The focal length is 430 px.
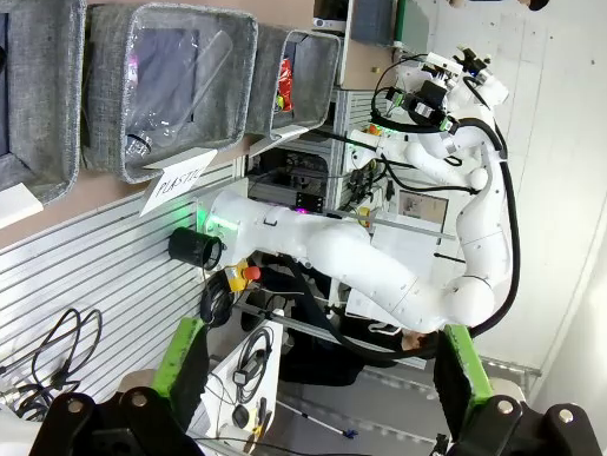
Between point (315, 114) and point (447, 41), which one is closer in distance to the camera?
point (315, 114)

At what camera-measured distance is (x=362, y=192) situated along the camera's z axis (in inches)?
101.25

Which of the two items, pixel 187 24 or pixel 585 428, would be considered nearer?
pixel 585 428

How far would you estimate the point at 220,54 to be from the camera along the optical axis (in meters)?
0.67

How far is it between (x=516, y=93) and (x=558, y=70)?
435 mm

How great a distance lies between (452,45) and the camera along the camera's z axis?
3.28 m

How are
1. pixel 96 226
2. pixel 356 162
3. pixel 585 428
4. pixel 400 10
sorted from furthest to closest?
pixel 356 162 → pixel 400 10 → pixel 96 226 → pixel 585 428

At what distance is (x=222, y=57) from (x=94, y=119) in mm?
284

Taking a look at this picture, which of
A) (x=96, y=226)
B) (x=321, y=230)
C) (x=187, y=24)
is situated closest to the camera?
(x=187, y=24)

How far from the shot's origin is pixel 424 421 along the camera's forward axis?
10.985ft

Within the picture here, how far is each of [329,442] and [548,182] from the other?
9.369 feet

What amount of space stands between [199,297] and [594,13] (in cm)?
367.4

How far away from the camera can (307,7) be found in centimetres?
98.3

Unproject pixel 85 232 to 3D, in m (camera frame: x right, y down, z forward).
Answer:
(-0.395, 0.009, 0.708)

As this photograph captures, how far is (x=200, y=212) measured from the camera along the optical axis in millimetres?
1044

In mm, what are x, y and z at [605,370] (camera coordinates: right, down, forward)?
(2410, 1134, 2675)

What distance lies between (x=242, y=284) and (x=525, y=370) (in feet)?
12.65

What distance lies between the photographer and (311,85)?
40.48 inches

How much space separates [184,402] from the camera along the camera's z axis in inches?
4.29

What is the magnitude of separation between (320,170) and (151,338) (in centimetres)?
165.4

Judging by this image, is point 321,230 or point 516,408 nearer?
point 516,408

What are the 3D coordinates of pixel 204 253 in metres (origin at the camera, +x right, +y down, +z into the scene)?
(-0.227, 0.060, 0.964)

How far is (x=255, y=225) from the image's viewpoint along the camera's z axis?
1.05 meters
